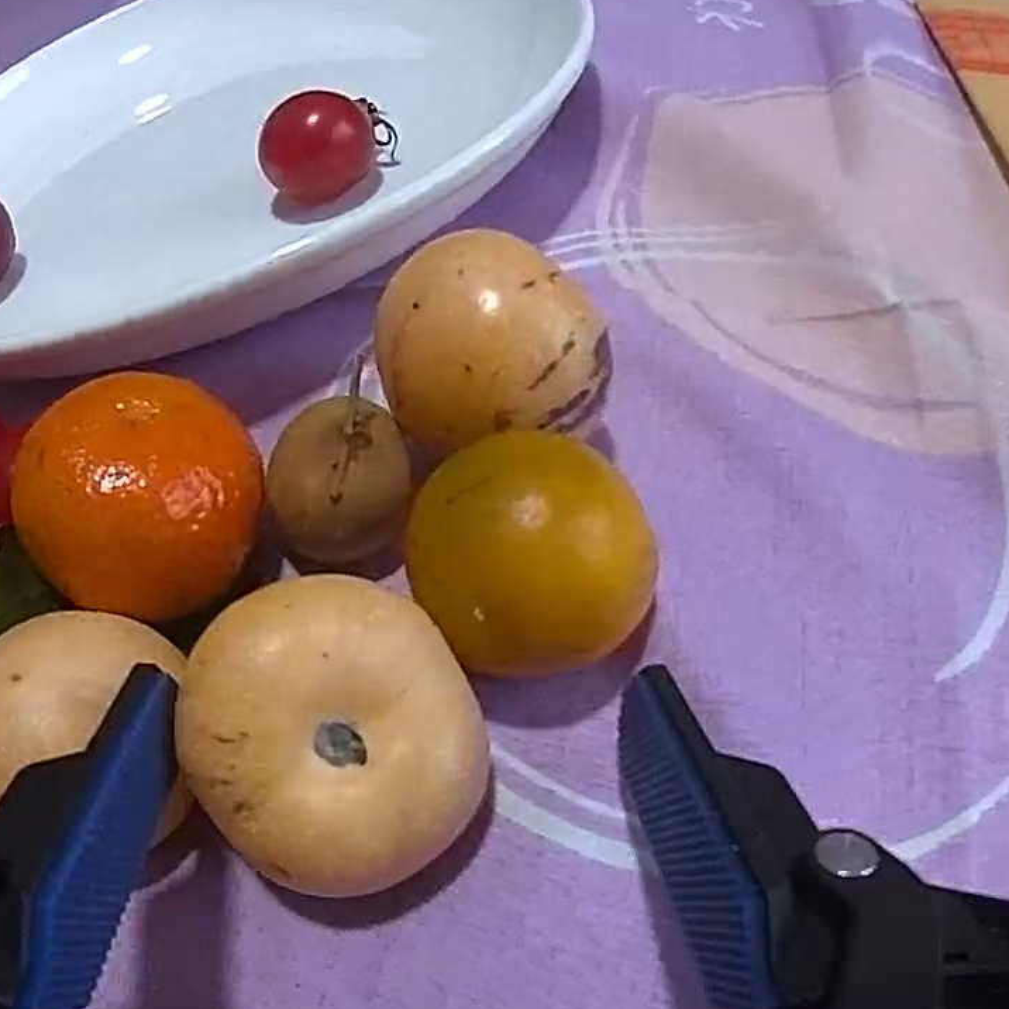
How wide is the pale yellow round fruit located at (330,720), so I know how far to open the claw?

The true width of the pale yellow round fruit located at (330,720) is 3.9cm.

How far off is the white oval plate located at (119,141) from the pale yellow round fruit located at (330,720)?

As the crow flies, the pale yellow round fruit located at (330,720) to the white oval plate located at (119,141) is 26.9cm.

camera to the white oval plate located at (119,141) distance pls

The distance between the lens and the white oval plate located at (119,141) is 30.2cm.

